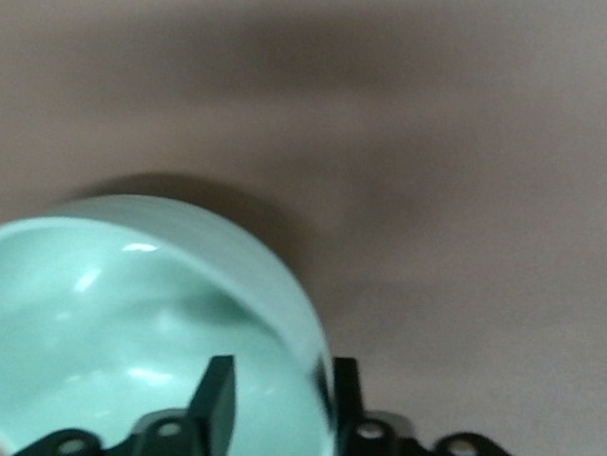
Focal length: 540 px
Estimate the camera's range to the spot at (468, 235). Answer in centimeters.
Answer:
It's about 17.6 centimeters away.
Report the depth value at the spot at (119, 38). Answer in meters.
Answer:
The camera is 0.168 meters from the spot at (119, 38).
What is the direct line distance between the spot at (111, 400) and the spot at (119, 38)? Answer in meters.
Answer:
It's about 0.125 meters.
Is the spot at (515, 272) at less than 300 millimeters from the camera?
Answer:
Yes
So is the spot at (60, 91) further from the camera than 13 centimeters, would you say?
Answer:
Yes
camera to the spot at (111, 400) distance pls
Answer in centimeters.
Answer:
Maybe 19.5 centimeters.
